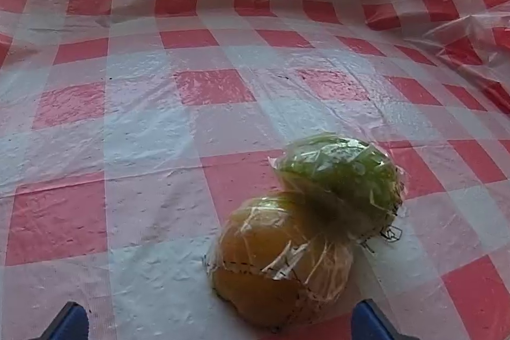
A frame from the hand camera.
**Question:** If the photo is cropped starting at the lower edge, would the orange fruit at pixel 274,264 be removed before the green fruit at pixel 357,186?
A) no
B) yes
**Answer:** B

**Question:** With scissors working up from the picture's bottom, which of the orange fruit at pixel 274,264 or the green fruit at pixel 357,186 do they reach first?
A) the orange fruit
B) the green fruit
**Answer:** A

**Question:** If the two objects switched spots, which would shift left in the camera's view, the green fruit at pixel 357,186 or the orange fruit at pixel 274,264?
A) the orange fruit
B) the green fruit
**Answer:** B

